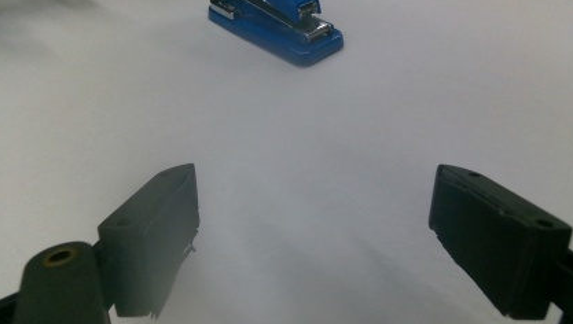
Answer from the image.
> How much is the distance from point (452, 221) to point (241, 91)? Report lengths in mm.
158 millimeters.
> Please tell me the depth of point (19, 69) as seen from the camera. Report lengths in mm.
235 millimeters.
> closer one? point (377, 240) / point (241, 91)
Point (377, 240).
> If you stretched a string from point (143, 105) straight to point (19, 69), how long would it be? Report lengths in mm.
126 millimeters.
